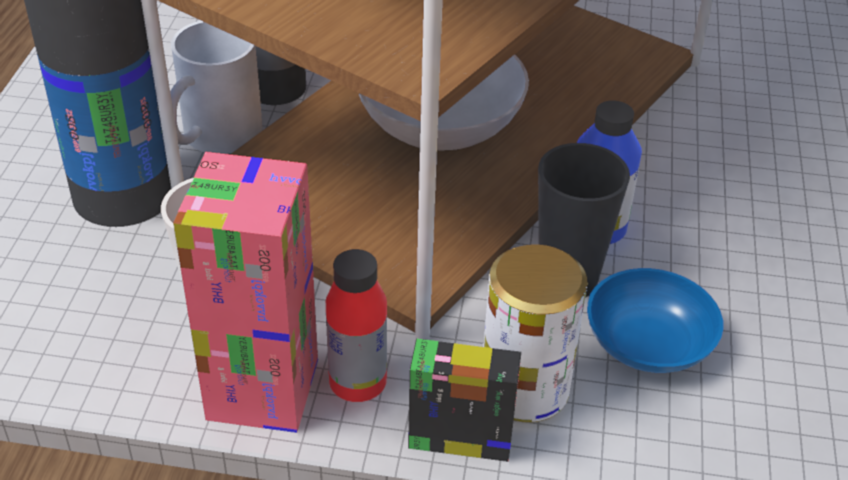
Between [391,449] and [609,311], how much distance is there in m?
0.212

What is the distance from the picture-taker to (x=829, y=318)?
944 millimetres

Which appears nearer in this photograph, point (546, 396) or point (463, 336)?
point (546, 396)

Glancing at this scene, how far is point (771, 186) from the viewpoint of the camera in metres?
1.062

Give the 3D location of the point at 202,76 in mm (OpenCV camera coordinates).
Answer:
(-191, -141, 1020)

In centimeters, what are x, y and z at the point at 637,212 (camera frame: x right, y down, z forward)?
(18.6, -2.4, 103.2)

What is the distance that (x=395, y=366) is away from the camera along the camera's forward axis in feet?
2.941

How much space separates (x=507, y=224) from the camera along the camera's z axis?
996mm

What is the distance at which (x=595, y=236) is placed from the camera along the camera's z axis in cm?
89.7

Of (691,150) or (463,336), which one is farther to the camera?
(691,150)

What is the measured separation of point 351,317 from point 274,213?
11.5 centimetres

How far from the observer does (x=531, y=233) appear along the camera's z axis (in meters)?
1.009

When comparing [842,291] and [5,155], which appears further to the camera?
[5,155]

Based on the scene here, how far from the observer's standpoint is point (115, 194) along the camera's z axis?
3.211 feet

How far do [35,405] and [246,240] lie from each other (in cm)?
25.2

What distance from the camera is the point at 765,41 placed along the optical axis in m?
1.234

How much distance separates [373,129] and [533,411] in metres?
0.351

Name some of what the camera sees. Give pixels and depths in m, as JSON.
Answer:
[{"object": "bottle", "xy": [356, 328], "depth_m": 0.816}, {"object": "mug", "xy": [215, 89], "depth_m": 1.029}]
